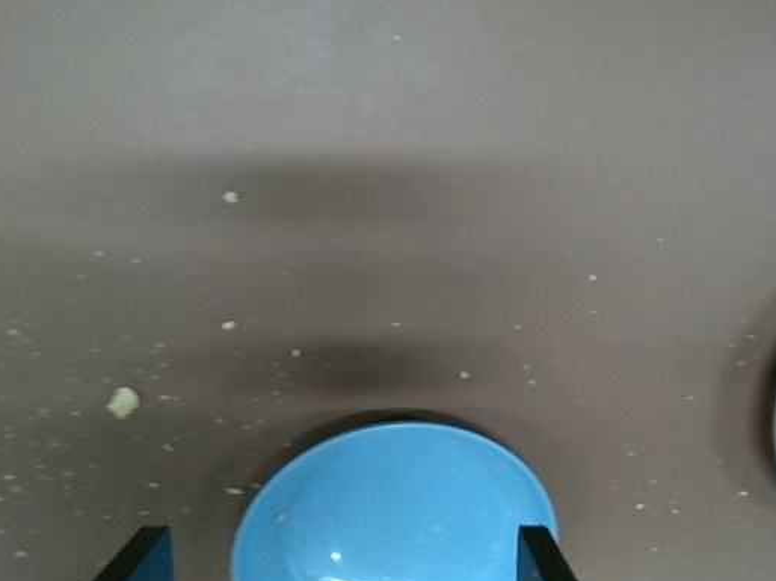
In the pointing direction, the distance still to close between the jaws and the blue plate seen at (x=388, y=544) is twenty centimetres.
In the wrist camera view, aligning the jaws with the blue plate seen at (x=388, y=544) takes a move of one centimetre right and ten centimetres down.
